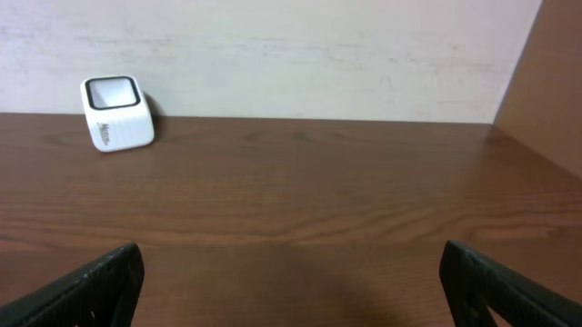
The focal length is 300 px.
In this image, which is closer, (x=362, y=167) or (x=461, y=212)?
(x=461, y=212)

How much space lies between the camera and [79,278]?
0.232 ft

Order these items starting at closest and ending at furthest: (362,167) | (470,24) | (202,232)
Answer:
(202,232)
(362,167)
(470,24)

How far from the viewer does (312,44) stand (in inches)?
21.65

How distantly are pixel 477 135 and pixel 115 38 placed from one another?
0.722m

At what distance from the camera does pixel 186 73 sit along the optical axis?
554 mm

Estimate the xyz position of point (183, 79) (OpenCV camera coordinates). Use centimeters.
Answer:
(-20.0, -15.8, 55.9)

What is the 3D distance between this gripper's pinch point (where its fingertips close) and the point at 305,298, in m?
0.191

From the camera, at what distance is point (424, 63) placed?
1.927ft

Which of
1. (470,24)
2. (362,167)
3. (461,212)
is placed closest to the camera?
(461,212)

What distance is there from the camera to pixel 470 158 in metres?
0.518

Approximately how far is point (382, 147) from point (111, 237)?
17.03 inches

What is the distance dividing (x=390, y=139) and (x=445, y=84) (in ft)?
0.612

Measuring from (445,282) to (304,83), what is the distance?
1.732ft

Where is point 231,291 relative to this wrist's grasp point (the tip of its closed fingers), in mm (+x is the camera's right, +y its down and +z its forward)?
(-51, 82, 171)

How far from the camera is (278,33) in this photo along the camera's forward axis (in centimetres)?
53.5

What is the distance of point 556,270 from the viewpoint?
309 millimetres

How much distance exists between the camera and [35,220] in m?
0.325

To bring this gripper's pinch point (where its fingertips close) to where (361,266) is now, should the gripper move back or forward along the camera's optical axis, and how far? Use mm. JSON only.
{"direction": "forward", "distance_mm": 203}

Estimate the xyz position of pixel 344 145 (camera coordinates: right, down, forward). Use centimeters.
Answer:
(10.0, -3.0, 52.8)

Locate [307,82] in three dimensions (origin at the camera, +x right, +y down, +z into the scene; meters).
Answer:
(0.039, -0.159, 0.585)

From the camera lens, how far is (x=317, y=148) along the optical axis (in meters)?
0.515

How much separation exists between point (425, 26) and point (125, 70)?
0.565 metres

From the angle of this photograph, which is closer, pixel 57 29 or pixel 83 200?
pixel 83 200

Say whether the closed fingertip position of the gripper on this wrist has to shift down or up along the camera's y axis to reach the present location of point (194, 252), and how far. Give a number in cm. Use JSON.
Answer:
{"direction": "down", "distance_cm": 5.8}

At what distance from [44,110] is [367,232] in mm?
632

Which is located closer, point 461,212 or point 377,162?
point 461,212
